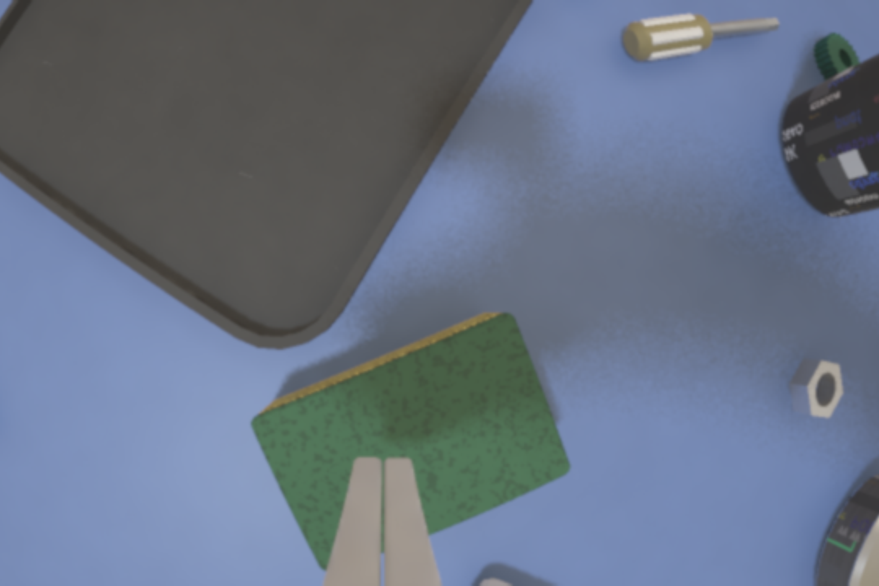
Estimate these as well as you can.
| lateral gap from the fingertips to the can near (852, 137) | 19.3 cm right |
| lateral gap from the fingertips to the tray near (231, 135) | 5.9 cm left |
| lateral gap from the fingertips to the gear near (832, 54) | 24.3 cm right |
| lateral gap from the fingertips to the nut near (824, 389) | 21.5 cm right |
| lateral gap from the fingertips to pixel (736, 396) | 15.7 cm right |
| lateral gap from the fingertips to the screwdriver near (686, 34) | 13.0 cm right |
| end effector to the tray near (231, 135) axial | 8.4 cm |
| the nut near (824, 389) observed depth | 18.8 cm |
